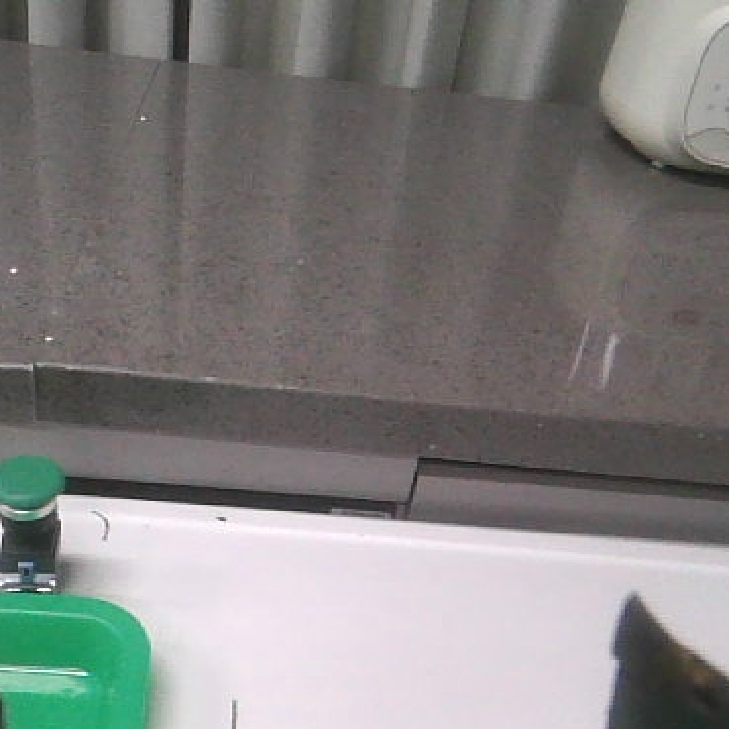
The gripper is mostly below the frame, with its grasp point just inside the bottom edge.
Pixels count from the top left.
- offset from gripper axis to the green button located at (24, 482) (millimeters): 133 to the left, then 115 down
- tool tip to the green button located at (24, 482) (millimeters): 390
